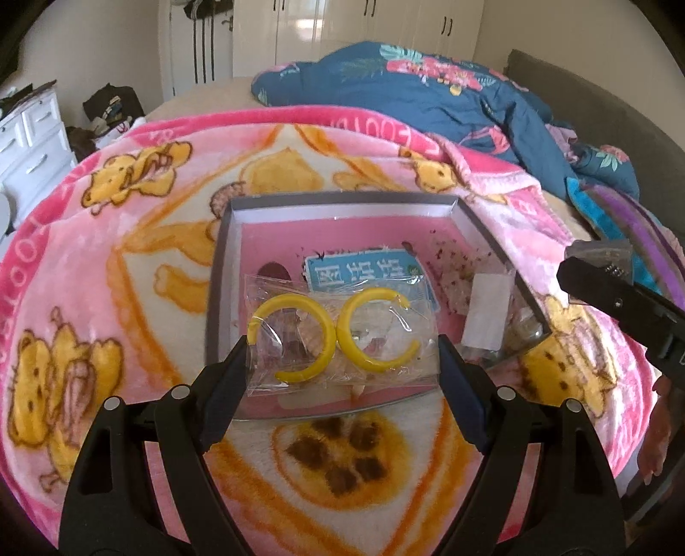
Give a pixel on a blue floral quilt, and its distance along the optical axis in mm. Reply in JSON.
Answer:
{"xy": [427, 94], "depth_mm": 430}

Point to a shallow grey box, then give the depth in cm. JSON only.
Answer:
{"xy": [223, 240], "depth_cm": 23.6}

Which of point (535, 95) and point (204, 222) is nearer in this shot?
point (204, 222)

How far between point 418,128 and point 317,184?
0.866 ft

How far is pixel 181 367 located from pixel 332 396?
0.411 ft

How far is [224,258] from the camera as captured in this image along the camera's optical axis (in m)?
0.23

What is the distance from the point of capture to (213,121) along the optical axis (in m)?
0.45

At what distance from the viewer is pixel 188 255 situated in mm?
249

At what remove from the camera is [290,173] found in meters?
0.38

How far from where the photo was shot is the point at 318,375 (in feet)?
0.33

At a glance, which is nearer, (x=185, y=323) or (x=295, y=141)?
(x=185, y=323)

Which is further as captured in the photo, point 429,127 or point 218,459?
point 429,127

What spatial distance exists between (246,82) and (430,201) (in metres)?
1.18

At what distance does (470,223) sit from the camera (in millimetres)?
322

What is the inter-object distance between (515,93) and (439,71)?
7.93 inches

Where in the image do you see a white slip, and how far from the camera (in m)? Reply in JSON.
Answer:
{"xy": [487, 312], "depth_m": 0.207}

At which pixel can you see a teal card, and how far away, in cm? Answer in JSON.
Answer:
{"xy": [363, 274], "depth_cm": 26.2}

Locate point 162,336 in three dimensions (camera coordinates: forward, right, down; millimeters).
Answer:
(189, -158, 56)

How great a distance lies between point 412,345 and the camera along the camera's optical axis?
105 mm

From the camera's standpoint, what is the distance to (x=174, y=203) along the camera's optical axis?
0.986 feet

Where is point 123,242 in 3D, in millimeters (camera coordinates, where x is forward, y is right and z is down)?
(243, -271, -38)
